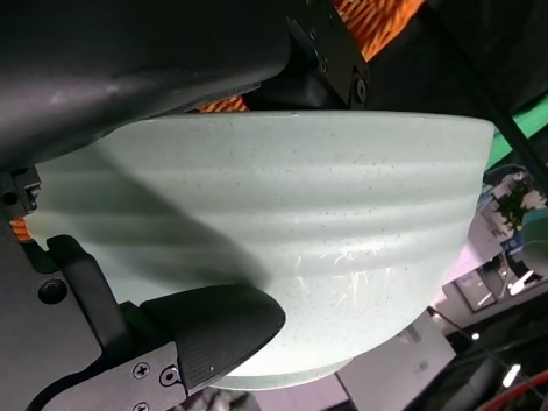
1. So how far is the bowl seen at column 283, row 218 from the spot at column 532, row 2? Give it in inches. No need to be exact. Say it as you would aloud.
Twenty-six inches
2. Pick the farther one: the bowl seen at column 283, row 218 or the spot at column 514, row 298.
The spot at column 514, row 298
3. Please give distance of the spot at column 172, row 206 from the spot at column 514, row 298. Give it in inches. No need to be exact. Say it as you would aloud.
One hundred eighty-three inches
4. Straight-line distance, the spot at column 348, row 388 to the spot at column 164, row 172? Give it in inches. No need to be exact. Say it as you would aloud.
Forty-seven inches
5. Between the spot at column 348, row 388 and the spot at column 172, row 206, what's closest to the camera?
The spot at column 172, row 206
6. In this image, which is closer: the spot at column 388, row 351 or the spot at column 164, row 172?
The spot at column 164, row 172
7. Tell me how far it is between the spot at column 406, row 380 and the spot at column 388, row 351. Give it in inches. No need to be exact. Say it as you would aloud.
Four inches
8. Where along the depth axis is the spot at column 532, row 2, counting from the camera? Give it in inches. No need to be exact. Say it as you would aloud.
Twenty-three inches
